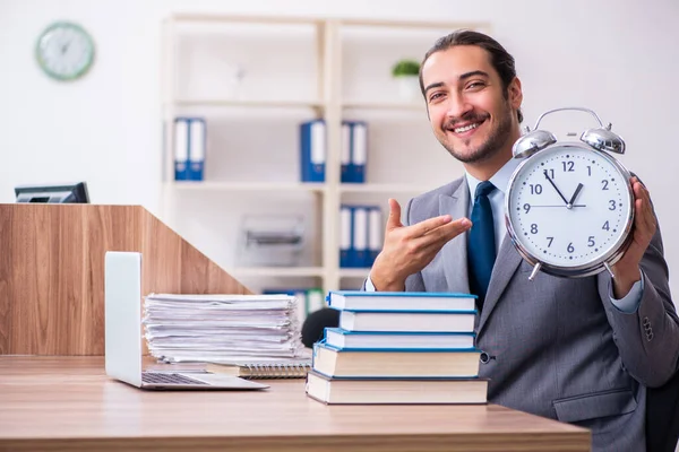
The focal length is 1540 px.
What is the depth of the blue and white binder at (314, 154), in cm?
713.2
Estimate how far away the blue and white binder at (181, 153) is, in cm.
707.6
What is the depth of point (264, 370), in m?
4.070
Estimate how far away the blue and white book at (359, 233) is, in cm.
719.1
